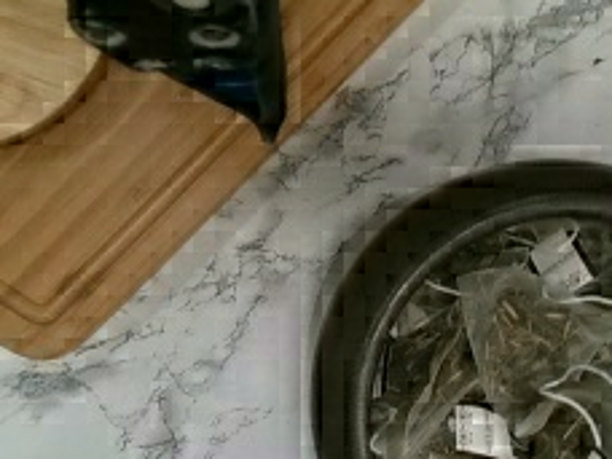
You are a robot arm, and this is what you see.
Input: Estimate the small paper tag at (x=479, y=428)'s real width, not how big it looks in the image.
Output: ~0.7 inches
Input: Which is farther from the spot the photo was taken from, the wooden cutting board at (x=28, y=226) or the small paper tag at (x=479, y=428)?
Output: The wooden cutting board
